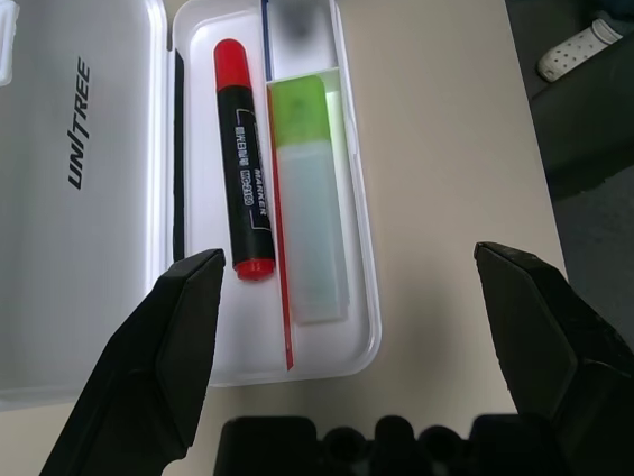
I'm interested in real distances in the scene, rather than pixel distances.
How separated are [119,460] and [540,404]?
7.7cm

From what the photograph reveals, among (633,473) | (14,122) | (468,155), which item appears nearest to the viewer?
(633,473)

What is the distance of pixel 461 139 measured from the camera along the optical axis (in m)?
0.198

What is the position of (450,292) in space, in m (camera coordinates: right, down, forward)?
(0.055, 0.022, 0.181)

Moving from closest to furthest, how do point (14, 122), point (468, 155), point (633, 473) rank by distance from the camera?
1. point (633, 473)
2. point (14, 122)
3. point (468, 155)

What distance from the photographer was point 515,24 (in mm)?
1019

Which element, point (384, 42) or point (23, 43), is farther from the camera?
point (384, 42)

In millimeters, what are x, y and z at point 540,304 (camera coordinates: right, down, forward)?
(43, 13, 84)

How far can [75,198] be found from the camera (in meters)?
0.153

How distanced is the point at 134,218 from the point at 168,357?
0.116m

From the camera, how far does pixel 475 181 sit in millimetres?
192

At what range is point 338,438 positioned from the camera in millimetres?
63

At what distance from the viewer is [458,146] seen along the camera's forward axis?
0.649 feet

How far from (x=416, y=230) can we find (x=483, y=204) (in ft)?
0.099

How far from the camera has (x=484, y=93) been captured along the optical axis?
202 mm

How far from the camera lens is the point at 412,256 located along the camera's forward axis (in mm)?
188

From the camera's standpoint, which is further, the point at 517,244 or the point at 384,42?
the point at 384,42

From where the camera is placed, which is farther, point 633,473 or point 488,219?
point 488,219

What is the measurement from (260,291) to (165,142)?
3.34 inches

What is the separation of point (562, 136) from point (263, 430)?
38.1 centimetres

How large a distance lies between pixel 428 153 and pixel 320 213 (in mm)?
56

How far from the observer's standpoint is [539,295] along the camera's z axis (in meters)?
0.085

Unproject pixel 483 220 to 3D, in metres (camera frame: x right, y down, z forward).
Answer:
(0.070, -0.008, 0.187)
